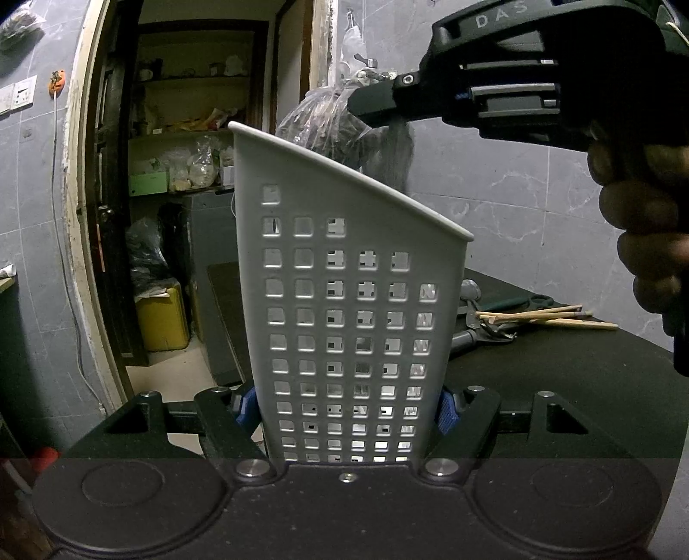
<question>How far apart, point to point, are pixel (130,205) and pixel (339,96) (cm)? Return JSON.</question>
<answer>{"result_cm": 166.6}</answer>
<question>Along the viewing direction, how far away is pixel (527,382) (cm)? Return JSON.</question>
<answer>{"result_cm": 25.6}</answer>
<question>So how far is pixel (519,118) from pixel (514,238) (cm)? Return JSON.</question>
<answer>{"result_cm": 42.9}</answer>
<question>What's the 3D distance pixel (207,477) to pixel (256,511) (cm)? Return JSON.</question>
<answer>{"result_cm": 1.4}</answer>
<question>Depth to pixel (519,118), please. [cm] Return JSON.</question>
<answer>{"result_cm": 14.3}</answer>
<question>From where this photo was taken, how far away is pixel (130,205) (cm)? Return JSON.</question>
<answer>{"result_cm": 158.7}</answer>
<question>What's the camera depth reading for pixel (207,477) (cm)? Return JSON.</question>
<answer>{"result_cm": 5.0}</answer>
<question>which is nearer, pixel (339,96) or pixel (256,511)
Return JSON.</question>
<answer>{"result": "pixel (256,511)"}</answer>
